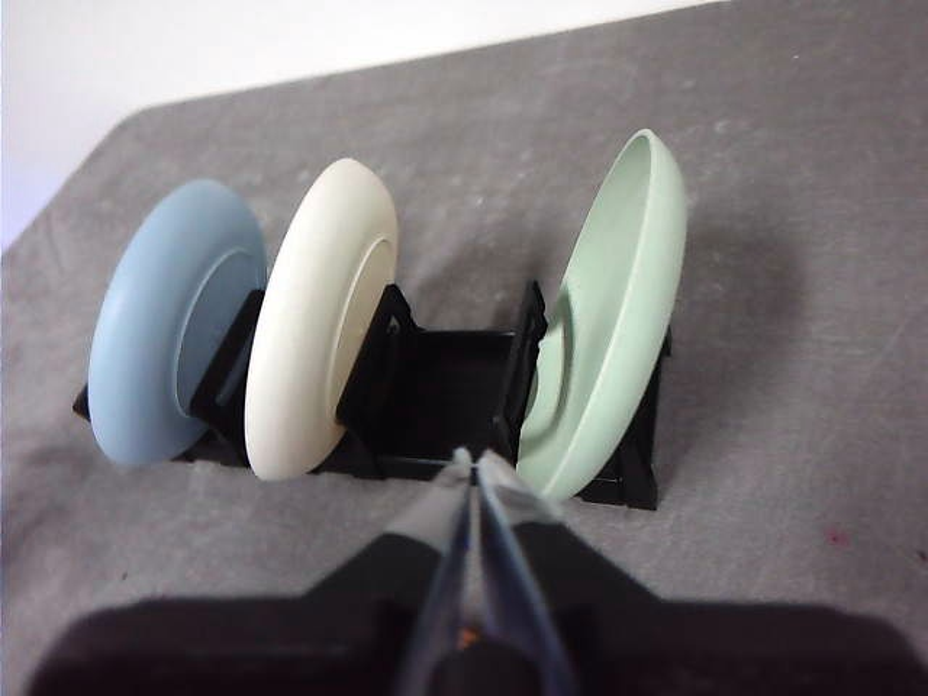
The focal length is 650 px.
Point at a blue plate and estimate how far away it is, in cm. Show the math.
Location: (195, 260)
Opposite edges: (115, 459), (227, 189)
Apparent span = sqrt((227 - 115)^2 + (459 - 189)^2) = 292 px
Actual span ≈ 17.9 cm
Depth = focal length * actual span / apparent span = 650 * 17.9 / 292 = 39.8 cm
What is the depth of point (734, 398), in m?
0.389
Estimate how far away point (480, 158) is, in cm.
61.3
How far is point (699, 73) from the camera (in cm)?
57.7
